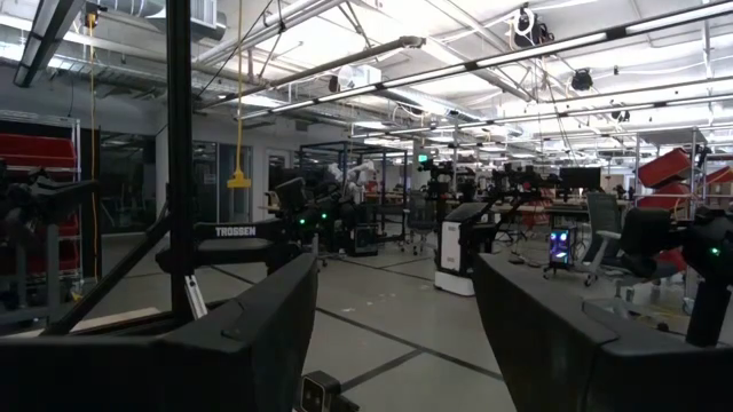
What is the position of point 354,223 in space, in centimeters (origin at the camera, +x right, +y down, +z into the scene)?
(-21.7, 21.3, 564.0)

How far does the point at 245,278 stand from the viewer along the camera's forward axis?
4.255 meters

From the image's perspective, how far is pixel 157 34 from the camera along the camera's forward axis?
4.278 metres

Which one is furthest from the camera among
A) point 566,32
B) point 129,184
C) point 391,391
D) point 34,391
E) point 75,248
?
point 129,184

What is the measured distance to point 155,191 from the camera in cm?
508.0

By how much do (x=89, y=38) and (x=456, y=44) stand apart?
4.055m

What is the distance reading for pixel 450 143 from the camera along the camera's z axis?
562.2 centimetres

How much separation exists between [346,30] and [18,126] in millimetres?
3320

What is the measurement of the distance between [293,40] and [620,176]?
442.2cm

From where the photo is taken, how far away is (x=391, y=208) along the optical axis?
543.8 centimetres

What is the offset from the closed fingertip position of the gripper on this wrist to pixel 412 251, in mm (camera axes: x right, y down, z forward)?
(709, 659, 5958)

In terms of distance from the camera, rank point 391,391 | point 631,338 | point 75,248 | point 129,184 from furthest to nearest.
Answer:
1. point 129,184
2. point 75,248
3. point 391,391
4. point 631,338

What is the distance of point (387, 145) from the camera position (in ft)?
18.688

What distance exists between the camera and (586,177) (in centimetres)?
396.7

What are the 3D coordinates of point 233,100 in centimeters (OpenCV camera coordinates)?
(-193.0, -155.9, 525.6)

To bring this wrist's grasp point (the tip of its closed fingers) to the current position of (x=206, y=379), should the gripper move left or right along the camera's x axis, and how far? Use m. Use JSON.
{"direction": "left", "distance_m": 0.030}

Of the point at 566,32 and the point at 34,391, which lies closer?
the point at 34,391

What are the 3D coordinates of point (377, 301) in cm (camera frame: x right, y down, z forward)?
(8.6, 92.5, 373.8)

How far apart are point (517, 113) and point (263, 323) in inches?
230.72

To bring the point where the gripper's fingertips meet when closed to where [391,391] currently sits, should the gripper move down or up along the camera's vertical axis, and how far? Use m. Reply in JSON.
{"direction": "down", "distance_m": 1.020}

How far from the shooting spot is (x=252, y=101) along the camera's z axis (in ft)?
17.449

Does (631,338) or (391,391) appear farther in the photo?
(391,391)

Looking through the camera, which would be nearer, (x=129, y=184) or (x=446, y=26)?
(x=446, y=26)

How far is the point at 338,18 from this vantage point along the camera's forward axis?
4.062 metres

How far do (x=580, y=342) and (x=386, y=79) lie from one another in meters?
4.996

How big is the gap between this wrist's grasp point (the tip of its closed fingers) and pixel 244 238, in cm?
85.4

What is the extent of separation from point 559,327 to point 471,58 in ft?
15.870
